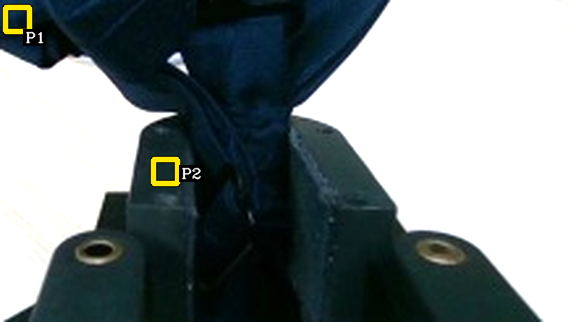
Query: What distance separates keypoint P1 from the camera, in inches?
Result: around 3.3 inches
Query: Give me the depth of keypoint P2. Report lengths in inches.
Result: around 3.2 inches
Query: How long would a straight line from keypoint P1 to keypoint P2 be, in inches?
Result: around 1.4 inches
